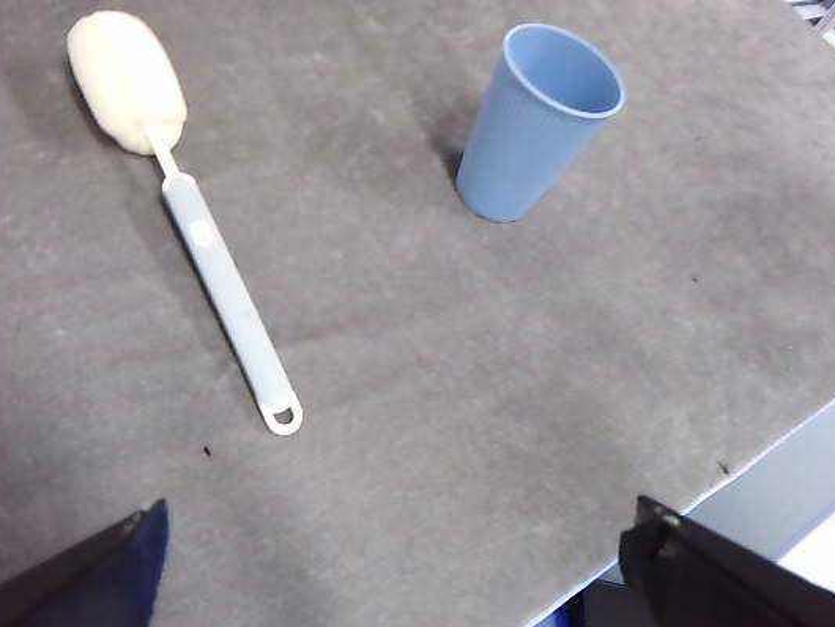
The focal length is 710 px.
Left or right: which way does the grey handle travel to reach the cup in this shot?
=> right
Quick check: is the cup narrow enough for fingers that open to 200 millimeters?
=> yes
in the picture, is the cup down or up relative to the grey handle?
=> up
